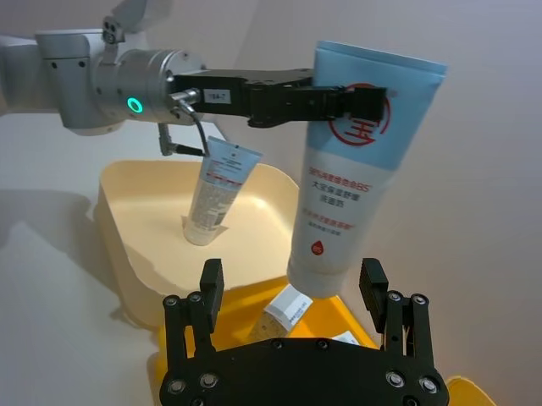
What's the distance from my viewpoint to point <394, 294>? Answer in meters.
The depth is 0.147 m.
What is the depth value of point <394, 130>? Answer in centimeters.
Around 18.3 cm.
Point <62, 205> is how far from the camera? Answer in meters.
0.471 m from the camera.
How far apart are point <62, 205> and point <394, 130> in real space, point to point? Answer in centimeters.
About 46.8 cm apart.
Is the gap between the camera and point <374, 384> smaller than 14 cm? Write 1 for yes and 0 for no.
1
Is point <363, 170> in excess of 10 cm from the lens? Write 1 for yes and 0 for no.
1
